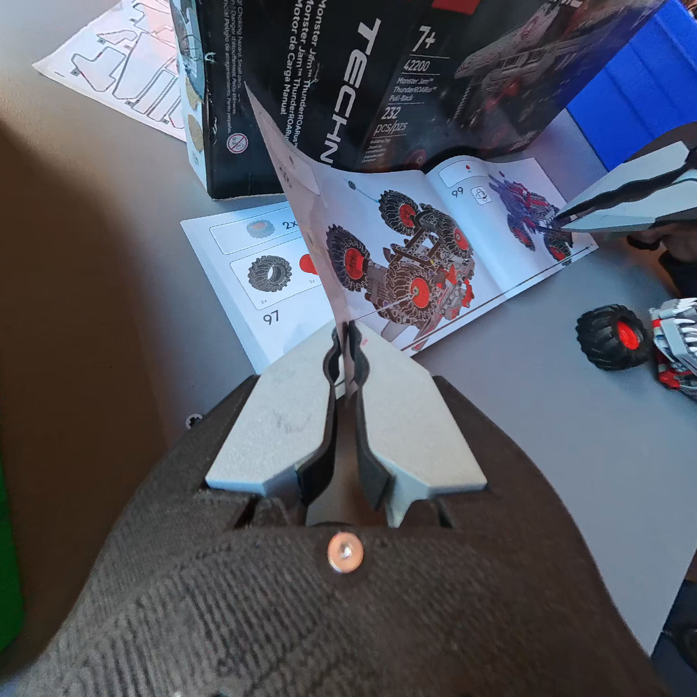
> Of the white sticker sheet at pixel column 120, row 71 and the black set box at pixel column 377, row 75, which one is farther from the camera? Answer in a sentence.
Looking at the black set box at pixel column 377, row 75 and the white sticker sheet at pixel column 120, row 71, the one further back is the white sticker sheet.
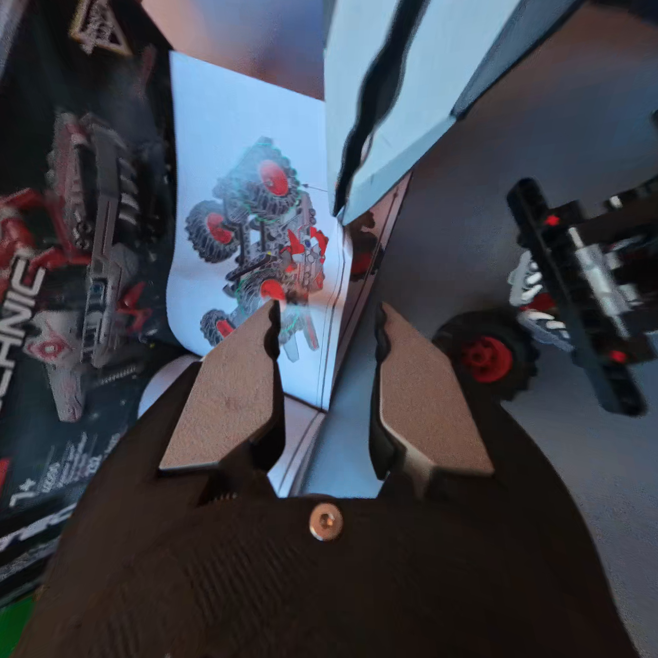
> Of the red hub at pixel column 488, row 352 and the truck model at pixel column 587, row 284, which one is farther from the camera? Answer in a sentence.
Looking at the truck model at pixel column 587, row 284 and the red hub at pixel column 488, row 352, the one further back is the red hub.
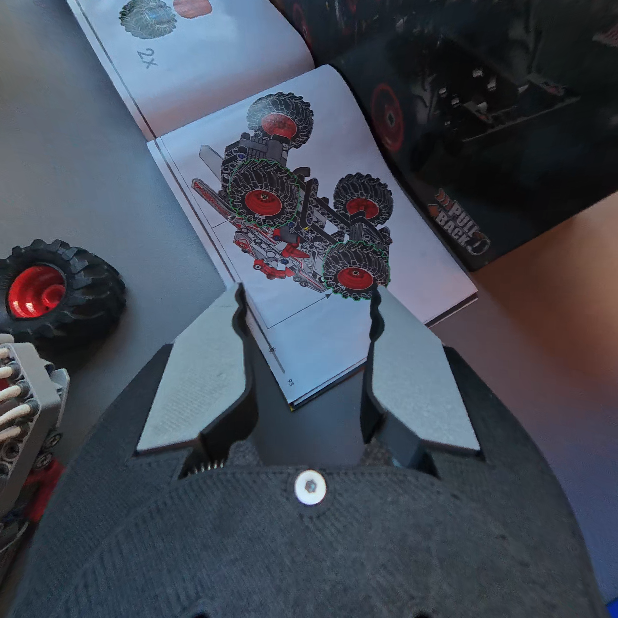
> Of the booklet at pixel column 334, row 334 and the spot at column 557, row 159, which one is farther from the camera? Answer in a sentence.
Looking at the spot at column 557, row 159 and the booklet at pixel column 334, row 334, the one further back is the booklet at pixel column 334, row 334.
